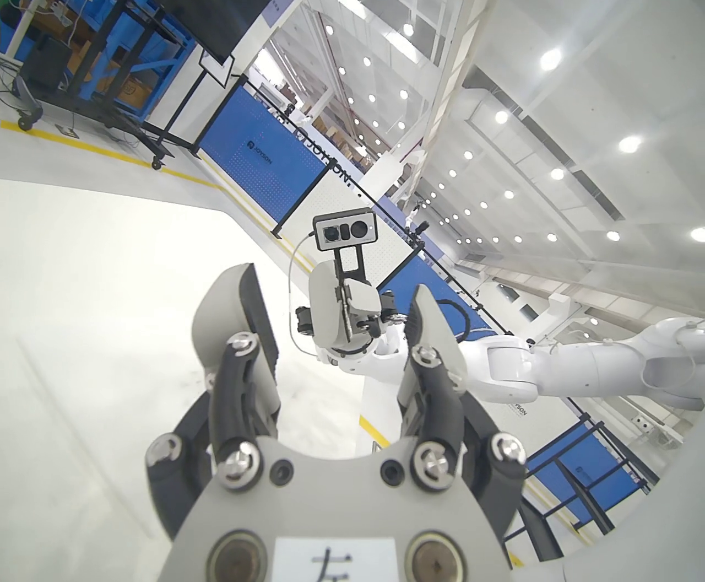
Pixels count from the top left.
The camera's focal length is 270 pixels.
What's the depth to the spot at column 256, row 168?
about 133 in
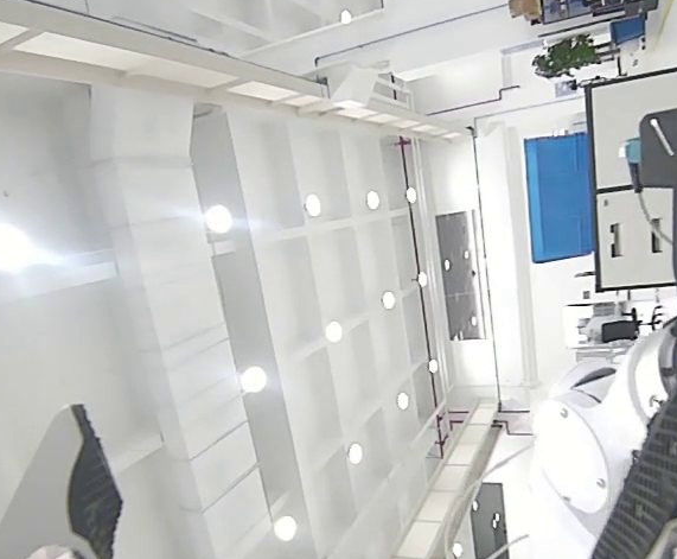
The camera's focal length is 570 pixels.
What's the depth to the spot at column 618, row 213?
about 72 in
